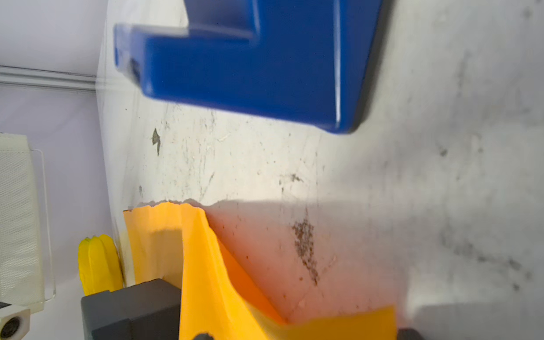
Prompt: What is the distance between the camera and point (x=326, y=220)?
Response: 0.12 m or so.

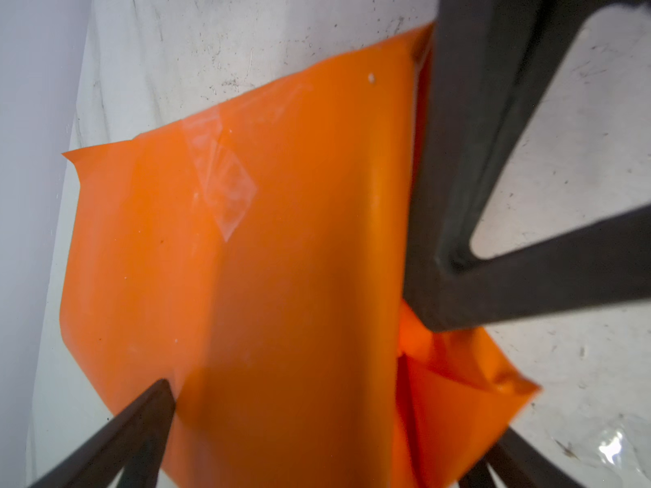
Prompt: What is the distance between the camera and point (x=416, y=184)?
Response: 0.06 m or so.

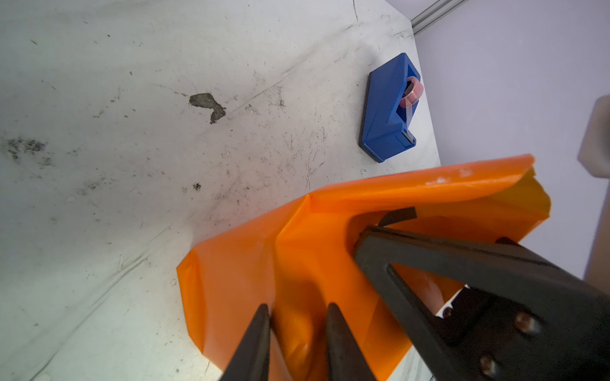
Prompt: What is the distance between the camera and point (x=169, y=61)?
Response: 0.19 m or so.

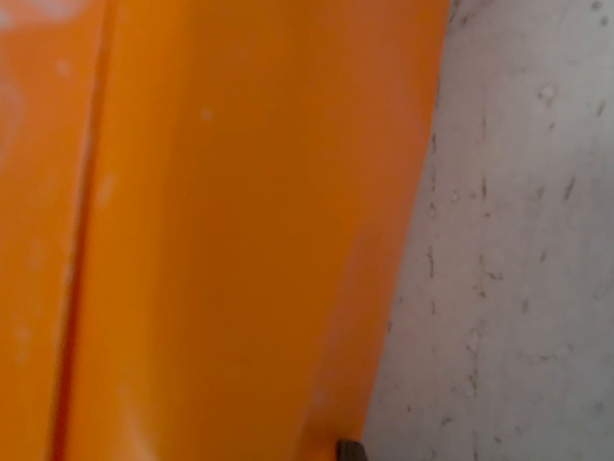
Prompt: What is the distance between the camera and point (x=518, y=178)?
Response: 0.09 m or so.

